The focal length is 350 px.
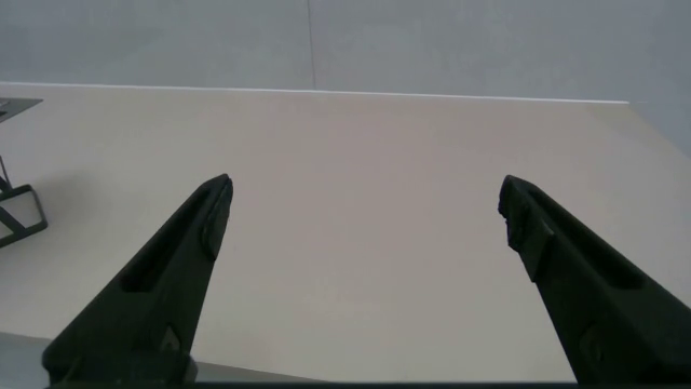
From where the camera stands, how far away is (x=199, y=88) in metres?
0.74

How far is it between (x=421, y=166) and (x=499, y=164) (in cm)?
10.8

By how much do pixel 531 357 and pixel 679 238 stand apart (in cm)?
24.5

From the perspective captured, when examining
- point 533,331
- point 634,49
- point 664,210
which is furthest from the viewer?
point 634,49

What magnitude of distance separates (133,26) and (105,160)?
1.078 feet

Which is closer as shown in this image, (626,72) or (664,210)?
(664,210)

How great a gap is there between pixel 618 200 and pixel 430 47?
370mm

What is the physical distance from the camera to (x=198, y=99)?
65.3 cm

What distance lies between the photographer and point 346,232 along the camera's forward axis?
1.288 feet

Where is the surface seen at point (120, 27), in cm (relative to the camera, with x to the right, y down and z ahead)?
(-43.0, -32.4, 68.3)

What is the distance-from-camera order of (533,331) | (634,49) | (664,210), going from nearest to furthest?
1. (533,331)
2. (664,210)
3. (634,49)

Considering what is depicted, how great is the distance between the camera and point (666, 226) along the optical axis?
1.289ft

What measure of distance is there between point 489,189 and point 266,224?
279mm

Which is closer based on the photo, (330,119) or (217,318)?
(217,318)

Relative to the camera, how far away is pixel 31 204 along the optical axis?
423 millimetres

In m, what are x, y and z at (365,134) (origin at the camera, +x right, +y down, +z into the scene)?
(0.037, -0.092, 0.550)

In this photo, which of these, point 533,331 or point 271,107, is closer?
point 533,331

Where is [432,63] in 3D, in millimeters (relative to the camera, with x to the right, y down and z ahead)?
(162, -232, 625)

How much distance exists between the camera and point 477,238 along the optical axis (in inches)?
15.14

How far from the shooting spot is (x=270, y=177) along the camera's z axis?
467 millimetres

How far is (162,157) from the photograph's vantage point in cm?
51.0

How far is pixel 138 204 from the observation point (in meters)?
0.43

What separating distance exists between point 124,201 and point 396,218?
33.4cm
